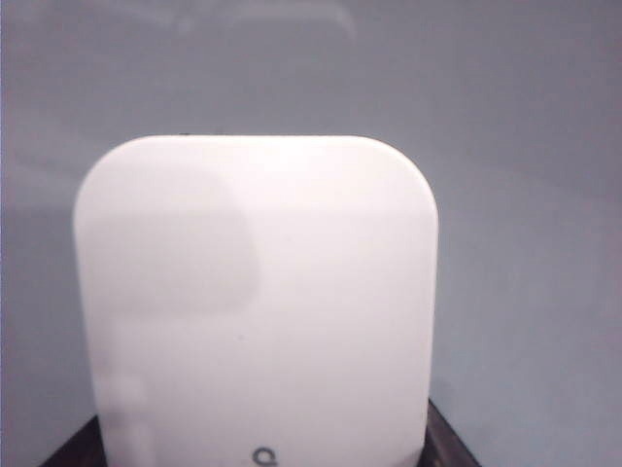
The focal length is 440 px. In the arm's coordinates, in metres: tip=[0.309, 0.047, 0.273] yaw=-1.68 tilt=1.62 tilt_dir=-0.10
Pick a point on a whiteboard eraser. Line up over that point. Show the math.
Whiteboard eraser: pixel (258, 303)
Where the gripper would land: (275, 404)
Gap right in the image: about -0.010 m
Gap up in the image: about -0.005 m (measured parallel to the ground, though from here the point appears above the landing spot)
Image right, in the arm's axes = (cos(yaw), sin(yaw)) = (cos(-1.68), sin(-1.68)) = (-0.109, -0.994)
Image up, in the arm's axes = (-sin(yaw), cos(yaw)) = (0.994, -0.109)
Move = gap right * image right + gap up * image up = -0.010 * (-0.109, -0.994) + (-0.005) * (0.994, -0.109) = (-0.004, 0.010) m
Goal = tip + move = (0.309, 0.047) + (-0.004, 0.010) = (0.305, 0.057) m
Distance to move = sqrt((-0.004)^2 + 0.010^2) = 0.011 m
Already lined up (within 0.02 m)? 0.011 < 0.02, so yes
